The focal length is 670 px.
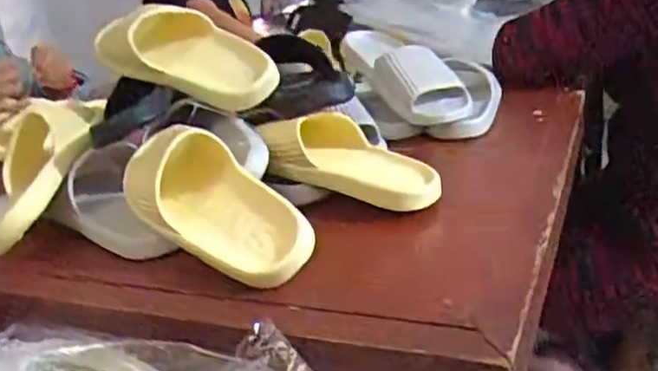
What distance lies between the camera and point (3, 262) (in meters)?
0.68

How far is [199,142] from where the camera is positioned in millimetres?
625

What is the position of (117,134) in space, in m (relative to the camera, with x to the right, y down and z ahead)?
(-0.240, -0.058, 0.765)

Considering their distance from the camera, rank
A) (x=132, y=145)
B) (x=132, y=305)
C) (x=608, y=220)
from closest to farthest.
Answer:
1. (x=132, y=305)
2. (x=132, y=145)
3. (x=608, y=220)

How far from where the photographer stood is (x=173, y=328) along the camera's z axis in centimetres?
56.8

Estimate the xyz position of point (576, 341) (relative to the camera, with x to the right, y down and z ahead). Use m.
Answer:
(0.466, 0.293, 1.247)

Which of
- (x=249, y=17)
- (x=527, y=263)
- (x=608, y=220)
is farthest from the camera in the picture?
(x=249, y=17)

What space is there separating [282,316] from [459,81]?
551mm

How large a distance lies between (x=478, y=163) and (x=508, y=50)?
303mm

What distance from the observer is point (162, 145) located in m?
0.69

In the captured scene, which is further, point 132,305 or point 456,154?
point 456,154

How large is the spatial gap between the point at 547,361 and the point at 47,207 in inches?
35.97

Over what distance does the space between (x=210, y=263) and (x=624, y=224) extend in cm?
85.9

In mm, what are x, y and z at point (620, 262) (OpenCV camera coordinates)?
(529, 139, 1203)

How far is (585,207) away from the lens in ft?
3.75

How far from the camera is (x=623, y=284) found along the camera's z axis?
4.054ft

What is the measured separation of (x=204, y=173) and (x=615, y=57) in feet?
2.61

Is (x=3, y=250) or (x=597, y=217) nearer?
(x=3, y=250)

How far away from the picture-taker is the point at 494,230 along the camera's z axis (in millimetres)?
974

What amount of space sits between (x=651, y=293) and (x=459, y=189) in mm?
579

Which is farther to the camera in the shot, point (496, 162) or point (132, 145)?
point (496, 162)

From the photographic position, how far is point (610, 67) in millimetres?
1131

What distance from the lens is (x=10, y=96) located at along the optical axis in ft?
3.51
